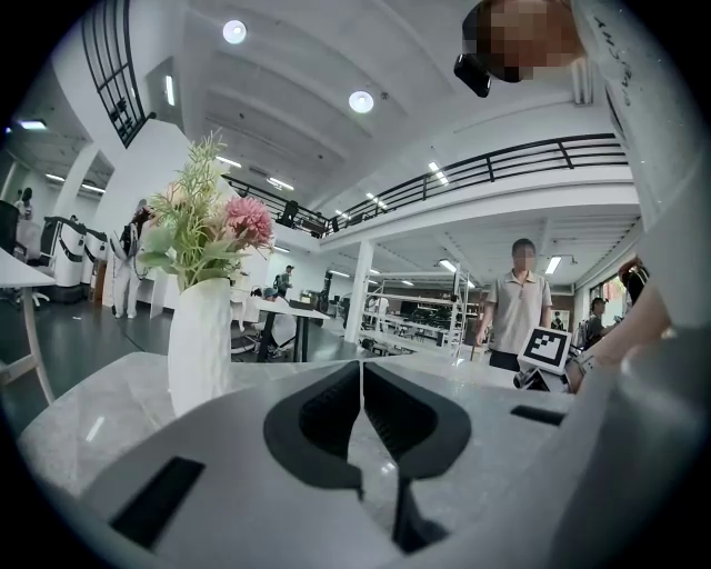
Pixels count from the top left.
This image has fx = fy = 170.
Operator: Which one's nearer, the spot at x=307, y=170 or the spot at x=207, y=210?
Robot: The spot at x=207, y=210
Operator: Report the depth value at the spot at x=367, y=233. (in metres)
Robot: 3.68 m
Operator: Less than 1.6 m from the camera: is that where the spot at x=421, y=221 is? (Y/N)
Robot: N
Operator: camera to the spot at x=287, y=220 longer than camera to the spot at x=310, y=255? (Y/N)
Robot: N
